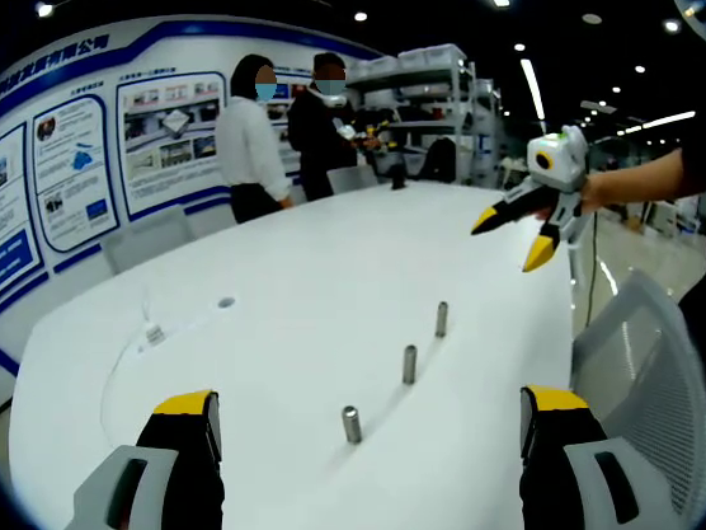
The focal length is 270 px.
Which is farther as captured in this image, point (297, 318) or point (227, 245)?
point (227, 245)

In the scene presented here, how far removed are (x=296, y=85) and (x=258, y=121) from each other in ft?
5.617

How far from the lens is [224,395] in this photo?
11.73 inches

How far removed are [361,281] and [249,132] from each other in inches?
35.89

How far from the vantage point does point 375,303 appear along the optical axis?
0.480m

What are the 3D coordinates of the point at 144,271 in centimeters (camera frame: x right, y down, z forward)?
(-71.1, 1.9, 71.3)

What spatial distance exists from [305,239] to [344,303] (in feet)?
1.283

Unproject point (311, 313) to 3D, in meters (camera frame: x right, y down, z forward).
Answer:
(-0.073, 0.085, 0.467)

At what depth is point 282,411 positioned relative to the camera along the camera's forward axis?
11.05 inches

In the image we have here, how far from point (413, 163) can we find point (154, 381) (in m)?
2.823

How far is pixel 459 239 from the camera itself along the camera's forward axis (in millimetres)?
741

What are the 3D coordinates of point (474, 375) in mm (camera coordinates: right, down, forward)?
(156, 144, 303)

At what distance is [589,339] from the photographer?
0.281 meters

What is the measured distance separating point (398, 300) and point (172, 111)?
7.178 feet

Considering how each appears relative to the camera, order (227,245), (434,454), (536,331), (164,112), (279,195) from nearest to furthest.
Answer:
(434,454) → (536,331) → (227,245) → (279,195) → (164,112)

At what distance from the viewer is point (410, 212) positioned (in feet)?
3.392

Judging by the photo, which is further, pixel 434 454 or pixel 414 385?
pixel 414 385

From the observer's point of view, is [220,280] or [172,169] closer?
[220,280]

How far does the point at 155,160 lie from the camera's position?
1.521m

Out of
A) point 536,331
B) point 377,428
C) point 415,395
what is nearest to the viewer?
point 377,428

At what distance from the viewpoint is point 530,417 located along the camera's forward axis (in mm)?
71

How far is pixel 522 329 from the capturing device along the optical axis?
364 mm

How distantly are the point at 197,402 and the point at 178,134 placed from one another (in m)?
2.267
